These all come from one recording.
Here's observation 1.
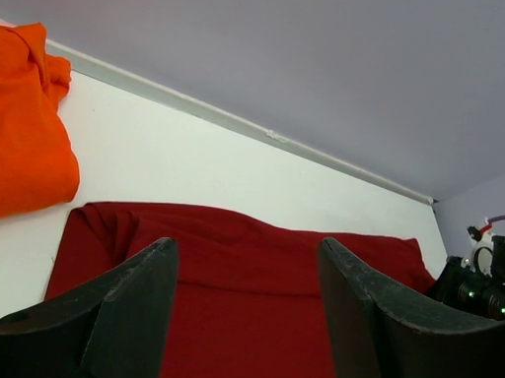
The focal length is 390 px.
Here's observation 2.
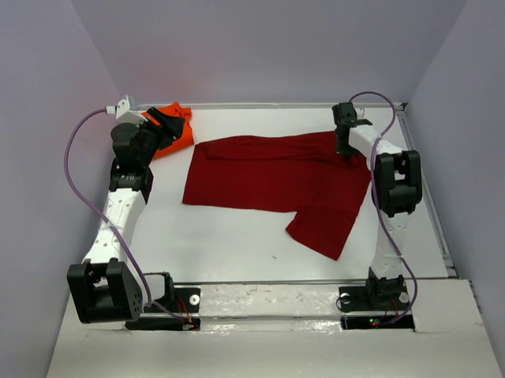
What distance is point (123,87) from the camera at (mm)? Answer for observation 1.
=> Roughly 527 millimeters.
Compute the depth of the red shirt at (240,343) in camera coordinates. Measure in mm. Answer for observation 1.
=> Roughly 444 millimeters.
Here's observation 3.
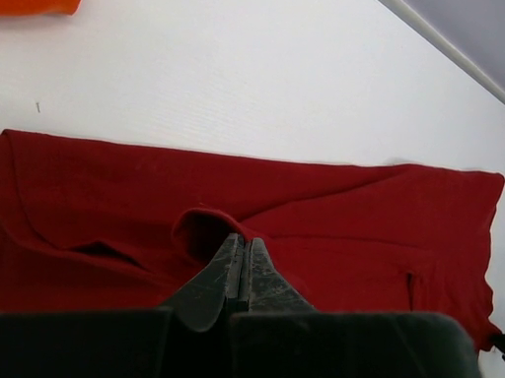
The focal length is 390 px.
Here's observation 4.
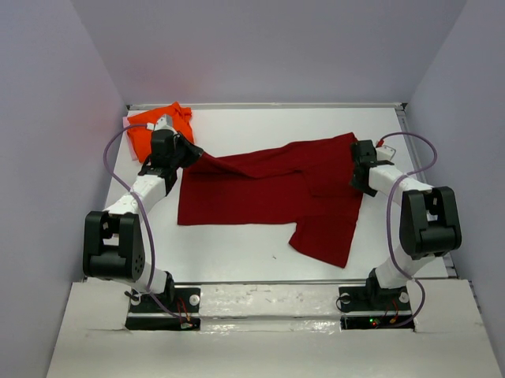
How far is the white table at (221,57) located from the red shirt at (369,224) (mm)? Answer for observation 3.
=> Roughly 225 millimeters.
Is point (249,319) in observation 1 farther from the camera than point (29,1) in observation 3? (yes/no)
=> Yes.
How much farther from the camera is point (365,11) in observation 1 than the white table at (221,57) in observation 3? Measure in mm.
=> 169 millimeters.
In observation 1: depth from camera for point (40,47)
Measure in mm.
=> Roughly 378 millimeters.
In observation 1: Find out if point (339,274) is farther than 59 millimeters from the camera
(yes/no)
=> Yes.
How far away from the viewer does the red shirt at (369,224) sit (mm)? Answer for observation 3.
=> Roughly 405 millimeters.
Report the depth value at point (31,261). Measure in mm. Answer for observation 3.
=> Roughly 222 millimeters.
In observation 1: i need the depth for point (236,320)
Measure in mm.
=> Roughly 456 millimeters.
